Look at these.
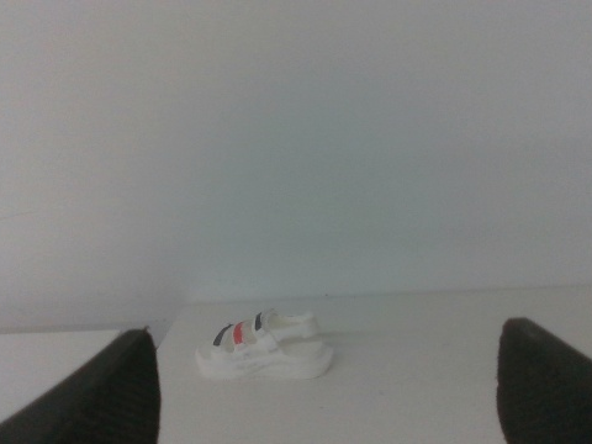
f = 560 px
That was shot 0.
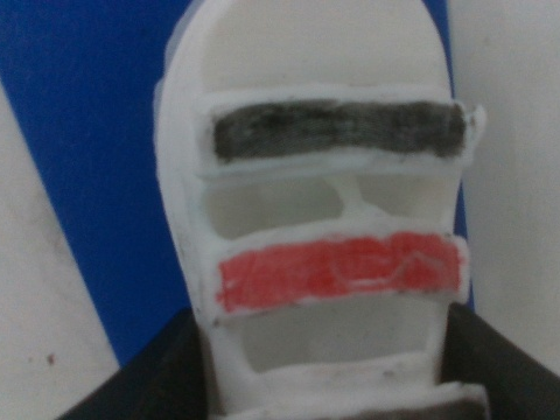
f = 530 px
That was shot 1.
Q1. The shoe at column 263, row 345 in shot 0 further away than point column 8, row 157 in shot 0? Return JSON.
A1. {"answer": false}

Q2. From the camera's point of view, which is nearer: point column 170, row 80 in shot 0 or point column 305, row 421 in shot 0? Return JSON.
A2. {"answer": "point column 305, row 421 in shot 0"}

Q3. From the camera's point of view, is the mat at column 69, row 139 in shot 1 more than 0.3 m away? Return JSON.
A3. {"answer": false}

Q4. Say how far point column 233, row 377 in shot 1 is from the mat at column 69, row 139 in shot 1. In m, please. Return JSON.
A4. {"answer_m": 0.067}

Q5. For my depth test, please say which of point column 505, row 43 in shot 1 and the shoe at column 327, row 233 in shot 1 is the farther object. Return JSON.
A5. {"answer": "point column 505, row 43 in shot 1"}

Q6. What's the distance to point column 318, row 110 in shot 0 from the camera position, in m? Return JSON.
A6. {"answer_m": 0.599}

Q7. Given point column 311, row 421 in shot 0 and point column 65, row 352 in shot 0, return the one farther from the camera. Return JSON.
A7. {"answer": "point column 65, row 352 in shot 0"}

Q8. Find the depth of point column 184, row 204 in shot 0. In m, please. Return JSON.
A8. {"answer_m": 0.651}

